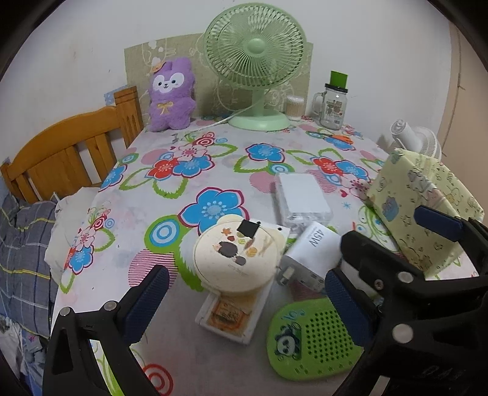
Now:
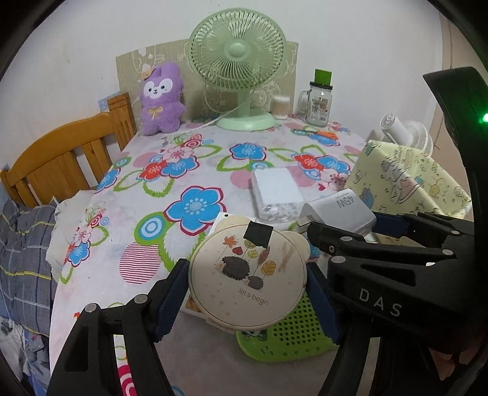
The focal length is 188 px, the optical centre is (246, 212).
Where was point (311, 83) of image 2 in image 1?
[326, 85]
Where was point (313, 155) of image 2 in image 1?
[332, 159]
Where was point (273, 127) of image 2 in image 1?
[288, 128]
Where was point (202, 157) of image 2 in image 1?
[216, 156]
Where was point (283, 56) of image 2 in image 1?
[302, 55]
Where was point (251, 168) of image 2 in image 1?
[271, 171]
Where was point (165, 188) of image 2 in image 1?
[178, 188]
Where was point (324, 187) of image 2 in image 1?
[346, 194]
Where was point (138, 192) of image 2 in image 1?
[147, 191]
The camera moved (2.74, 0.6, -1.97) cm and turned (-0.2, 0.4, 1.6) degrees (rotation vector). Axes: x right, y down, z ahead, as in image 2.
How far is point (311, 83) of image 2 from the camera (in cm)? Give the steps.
Same point in image 1: (326, 85)
Lens distortion: too large to triangulate
Depth by eye ≈ 43.4 cm
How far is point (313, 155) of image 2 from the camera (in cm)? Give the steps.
Same point in image 1: (332, 159)
Lens distortion: too large to triangulate
Depth by eye ≈ 36.2 cm
